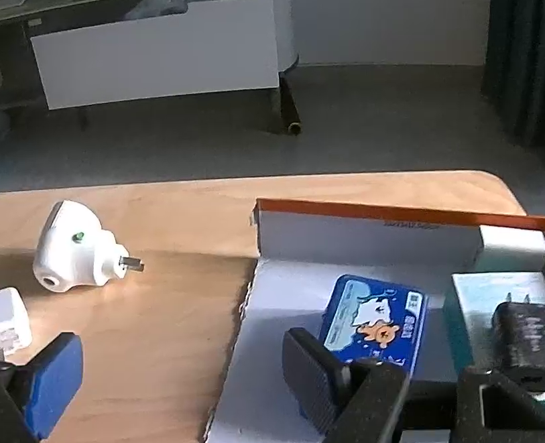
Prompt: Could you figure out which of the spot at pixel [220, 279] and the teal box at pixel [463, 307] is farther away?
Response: spot at pixel [220, 279]

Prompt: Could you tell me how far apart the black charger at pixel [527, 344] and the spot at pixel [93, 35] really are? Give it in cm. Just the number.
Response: 106.7

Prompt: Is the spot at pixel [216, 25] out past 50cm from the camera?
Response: yes

